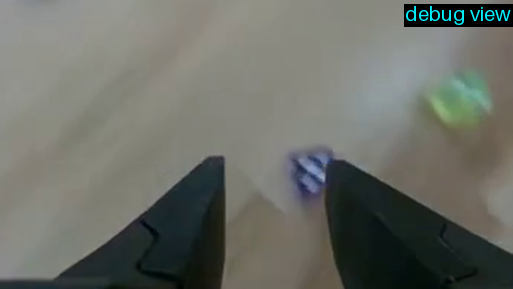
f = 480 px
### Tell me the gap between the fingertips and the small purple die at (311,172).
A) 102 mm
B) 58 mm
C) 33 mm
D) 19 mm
B) 58 mm

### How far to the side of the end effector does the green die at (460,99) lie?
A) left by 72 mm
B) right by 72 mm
B) right by 72 mm

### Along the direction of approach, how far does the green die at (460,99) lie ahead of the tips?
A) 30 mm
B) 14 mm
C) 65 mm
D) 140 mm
C) 65 mm

